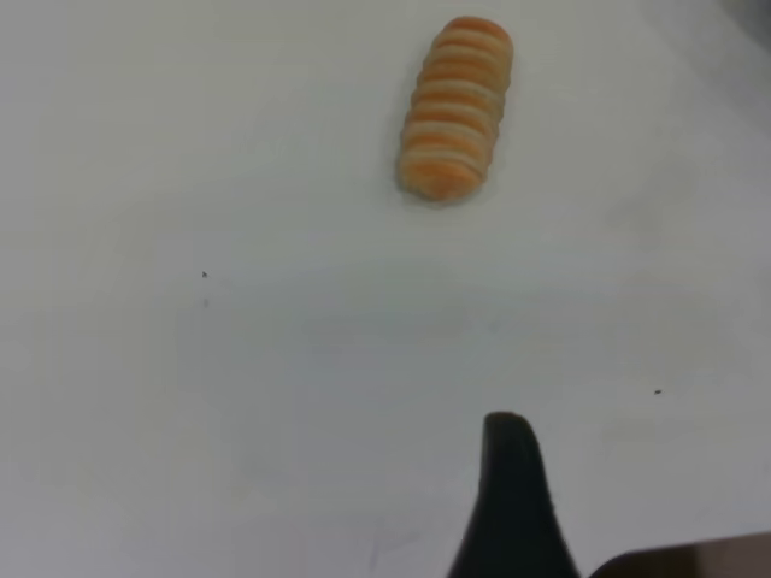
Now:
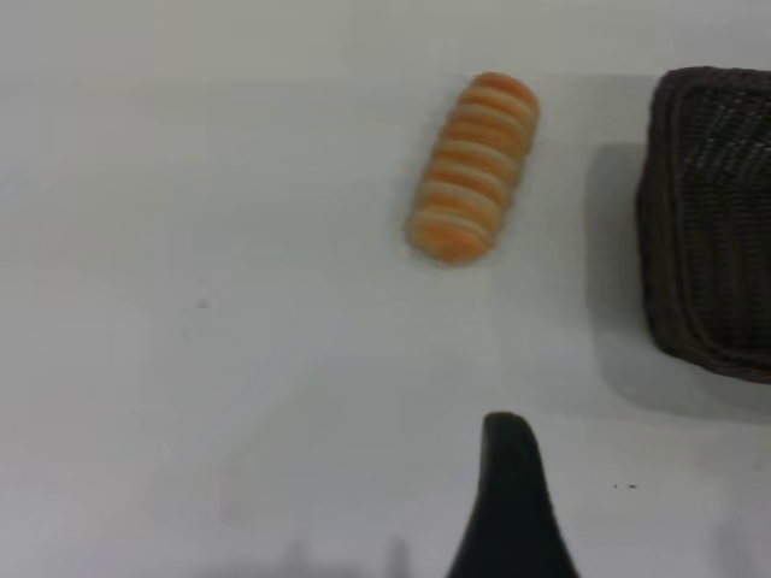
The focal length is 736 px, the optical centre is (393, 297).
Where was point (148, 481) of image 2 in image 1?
[169, 445]
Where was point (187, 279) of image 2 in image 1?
[187, 250]
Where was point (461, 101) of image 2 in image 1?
[436, 45]
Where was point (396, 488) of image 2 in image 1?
[419, 423]
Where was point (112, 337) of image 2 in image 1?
[119, 313]
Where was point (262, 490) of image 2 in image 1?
[283, 441]
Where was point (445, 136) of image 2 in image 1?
[424, 79]
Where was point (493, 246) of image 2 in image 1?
[485, 178]
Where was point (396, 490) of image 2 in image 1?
[419, 426]
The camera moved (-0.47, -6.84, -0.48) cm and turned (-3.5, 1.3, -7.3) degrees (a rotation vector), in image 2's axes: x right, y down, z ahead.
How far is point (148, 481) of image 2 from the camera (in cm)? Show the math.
In image 1: (169, 445)
Lens distortion: small
Corrected for the turn = (169, 445) rotated by (3.5, -1.3, 7.3) degrees = (139, 369)
Parallax in y = 369 - 481 = -112 px
Pixels from centre = 369 - 297 = 72 px
Depth = (focal length × move down - pixels from centre × move ahead) / parallax = (736 × (-6.84) - 72 × (-0.48)) / (-112) = (-5034.24 - (-34.56)) / (-112) = -4999.68 / (-112) = 44.6 cm
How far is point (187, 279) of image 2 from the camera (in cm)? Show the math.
In image 1: (187, 250)
Lens distortion: small
Corrected for the turn = (187, 250) rotated by (3.5, -1.3, 7.3) degrees = (178, 177)
Parallax in y = 177 - 279 = -102 px
Pixels from centre = 177 - 297 = -120 px
Depth = (focal length × move down - pixels from centre × move ahead) / parallax = (736 × (-6.84) - (-120) × (-0.48)) / (-102) = (-5034.24 - 57.6) / (-102) = -5091.84 / (-102) = 49.9 cm
